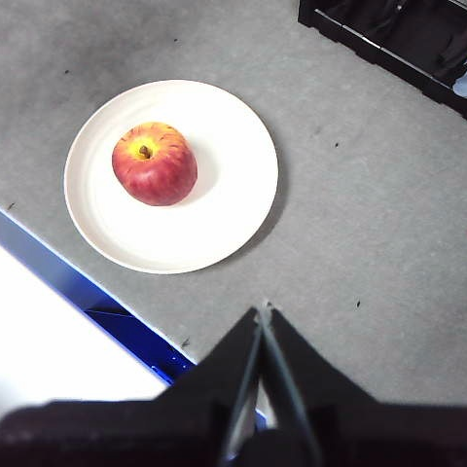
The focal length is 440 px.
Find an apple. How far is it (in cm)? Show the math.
Position in the image: (153, 163)
Endpoints: (129, 131), (182, 199)
Span in pixels = sqrt((182 - 129)^2 + (199 - 131)^2) = 86 px
Physical span: about 7.3 cm
Depth = focal length * physical span / span in pixels = 440 * 7.3 / 86 = 37.3 cm
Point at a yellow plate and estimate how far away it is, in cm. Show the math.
Position in the image: (226, 208)
Endpoints: (64, 177), (277, 177)
Span in pixels = 277 - 64 = 213 px
Physical span: about 20.4 cm
Depth = focal length * physical span / span in pixels = 440 * 20.4 / 213 = 42.1 cm
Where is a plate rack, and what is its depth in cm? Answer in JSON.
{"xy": [407, 44], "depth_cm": 49.1}
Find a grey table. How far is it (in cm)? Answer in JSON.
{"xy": [387, 244], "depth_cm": 42.7}
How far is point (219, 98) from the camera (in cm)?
45.0
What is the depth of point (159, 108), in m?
0.461
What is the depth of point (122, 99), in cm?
44.0
